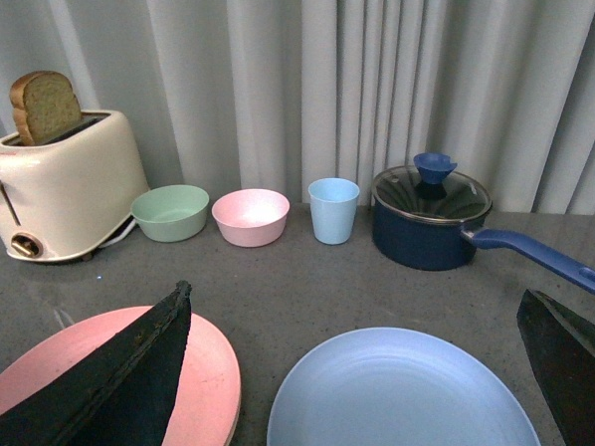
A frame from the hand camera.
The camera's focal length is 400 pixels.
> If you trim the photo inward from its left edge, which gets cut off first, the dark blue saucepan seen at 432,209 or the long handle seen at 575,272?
The dark blue saucepan.
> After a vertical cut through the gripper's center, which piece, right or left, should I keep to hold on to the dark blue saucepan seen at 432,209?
Right.
